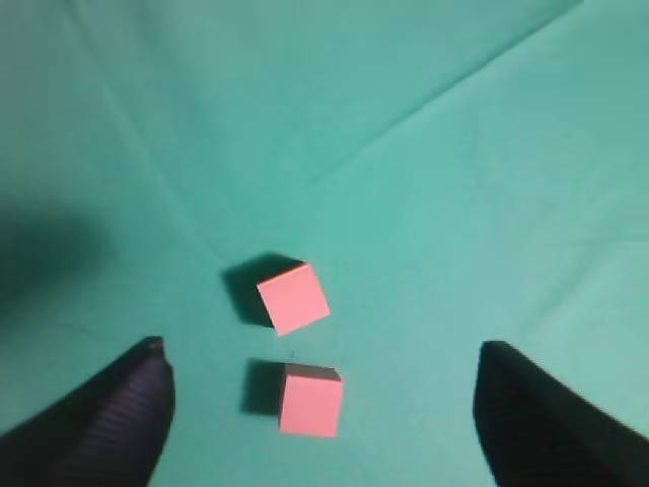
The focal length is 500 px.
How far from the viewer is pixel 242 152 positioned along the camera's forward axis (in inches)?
11.56

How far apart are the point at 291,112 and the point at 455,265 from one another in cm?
13.7

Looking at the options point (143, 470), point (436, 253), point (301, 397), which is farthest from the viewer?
point (436, 253)

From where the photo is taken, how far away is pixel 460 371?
0.997 ft

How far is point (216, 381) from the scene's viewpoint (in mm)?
286

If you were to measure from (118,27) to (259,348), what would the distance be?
20.2 centimetres

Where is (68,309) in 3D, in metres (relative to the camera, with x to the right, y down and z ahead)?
(-0.143, 0.047, 0.277)

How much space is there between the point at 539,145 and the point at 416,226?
9.7cm

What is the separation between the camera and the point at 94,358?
278 mm

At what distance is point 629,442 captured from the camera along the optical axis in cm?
7.5

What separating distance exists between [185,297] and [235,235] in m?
0.04

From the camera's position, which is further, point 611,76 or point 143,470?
point 611,76

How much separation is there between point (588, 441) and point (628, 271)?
29.1cm

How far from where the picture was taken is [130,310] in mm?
282

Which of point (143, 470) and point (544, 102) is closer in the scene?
point (143, 470)

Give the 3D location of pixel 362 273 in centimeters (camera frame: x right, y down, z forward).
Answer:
(2.2, 2.9, 29.9)

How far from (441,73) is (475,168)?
0.207ft

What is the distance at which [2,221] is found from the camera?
27.6 cm

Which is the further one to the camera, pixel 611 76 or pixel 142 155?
pixel 611 76

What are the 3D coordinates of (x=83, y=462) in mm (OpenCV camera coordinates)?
(-35, 35, 73)

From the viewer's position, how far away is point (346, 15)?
306 mm

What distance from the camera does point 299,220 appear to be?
295 mm

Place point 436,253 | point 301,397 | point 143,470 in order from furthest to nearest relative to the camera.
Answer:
point 436,253 > point 301,397 > point 143,470
